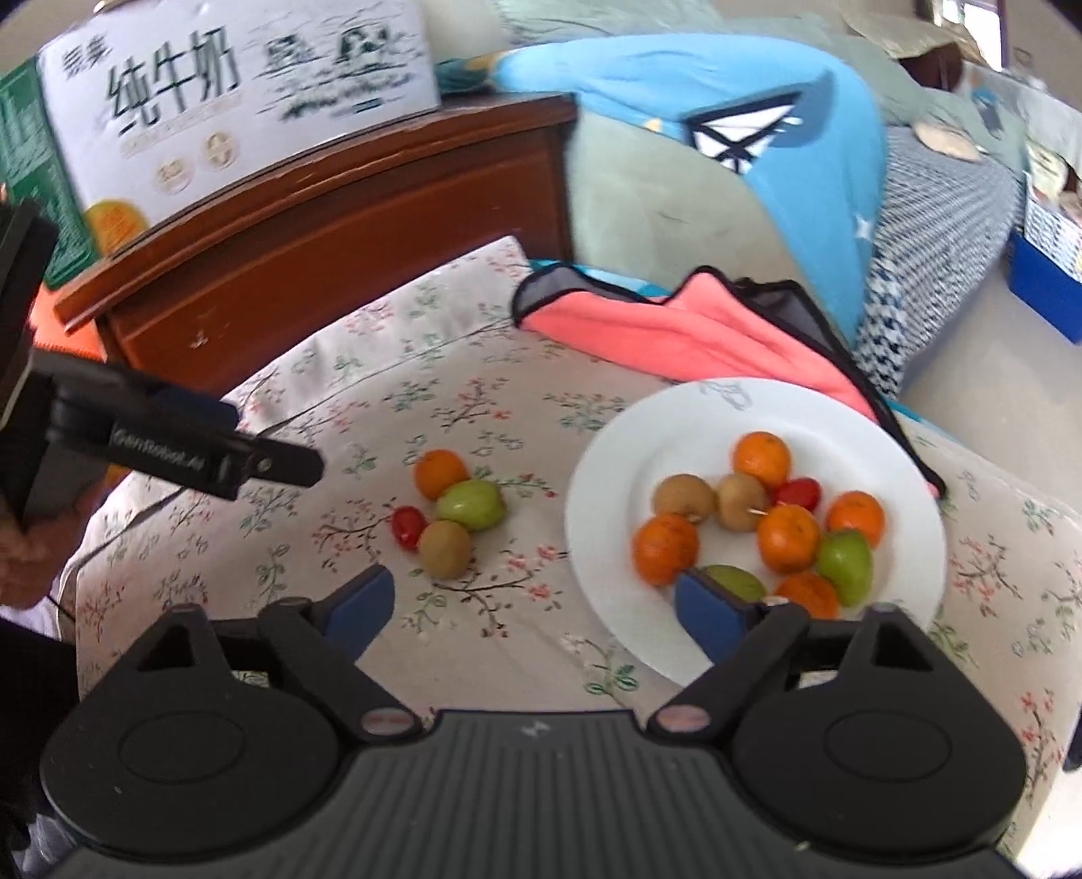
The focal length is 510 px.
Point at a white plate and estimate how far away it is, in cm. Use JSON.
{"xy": [685, 429], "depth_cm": 28.4}
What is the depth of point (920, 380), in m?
0.766
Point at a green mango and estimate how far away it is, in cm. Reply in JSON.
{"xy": [843, 560], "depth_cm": 18.4}
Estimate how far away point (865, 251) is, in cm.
28.3
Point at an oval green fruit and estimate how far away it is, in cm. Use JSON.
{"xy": [475, 502], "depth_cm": 25.1}
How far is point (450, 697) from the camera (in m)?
0.199
